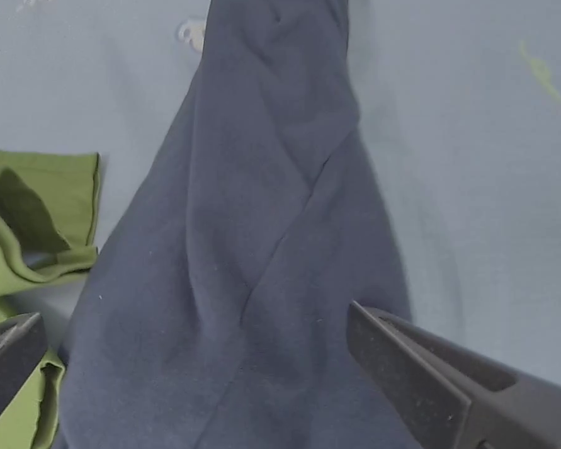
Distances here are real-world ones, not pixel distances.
The segment joining point (449, 354) and point (202, 204) has a length of 0.084 m.
The distance from the camera to point (93, 72) is 0.200 m.
In this image, the depth of point (73, 170) is roughly 0.178 m.
The image puts point (449, 354) at a depth of 0.076 m.
